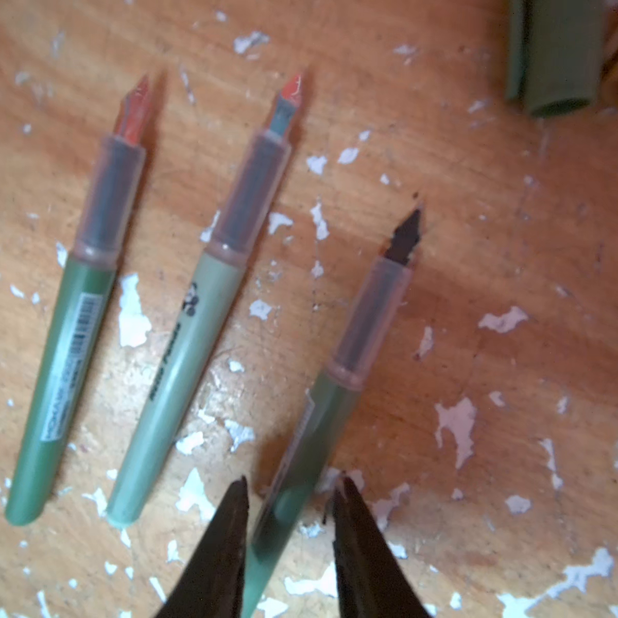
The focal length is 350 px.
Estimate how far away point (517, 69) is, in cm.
7.9
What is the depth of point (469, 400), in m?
0.10
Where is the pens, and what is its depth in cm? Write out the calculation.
Location: (178, 374)
Endpoints: (125, 527), (294, 78)
Size in the image = √((294 − 125)² + (527 − 78)²) = 480 px
Real size ≈ 13.1 cm
Depth = focal length × real size ÷ size in the image = 350 × 13.1 ÷ 480 = 9.6 cm
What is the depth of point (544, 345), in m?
0.09
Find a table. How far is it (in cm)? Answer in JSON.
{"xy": [585, 320], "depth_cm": 9.0}
